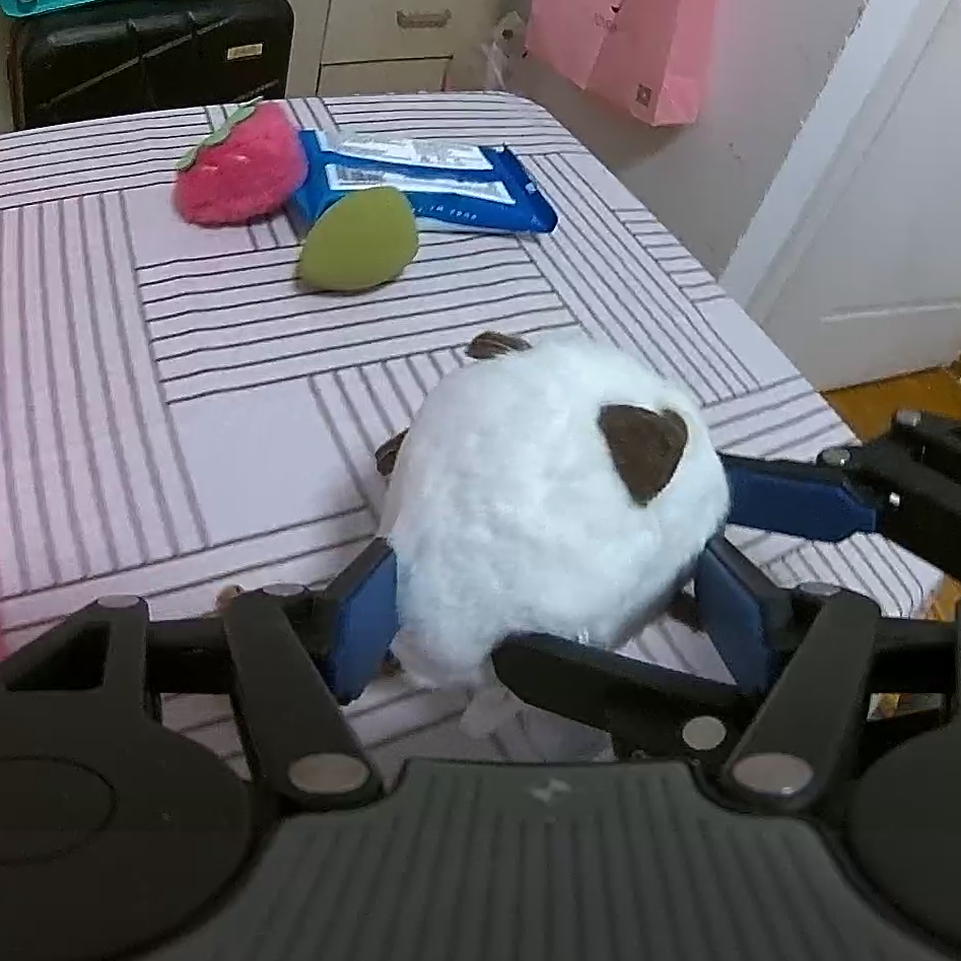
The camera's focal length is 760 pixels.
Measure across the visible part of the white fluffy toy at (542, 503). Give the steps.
True size ~ 7.4 cm
Opposite edges: (383, 519), (727, 485)
Size in the image = sqrt((727 - 383)**2 + (519 - 485)**2) = 346 px
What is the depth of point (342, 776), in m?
0.059
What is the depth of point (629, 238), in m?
0.408
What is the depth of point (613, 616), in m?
0.144
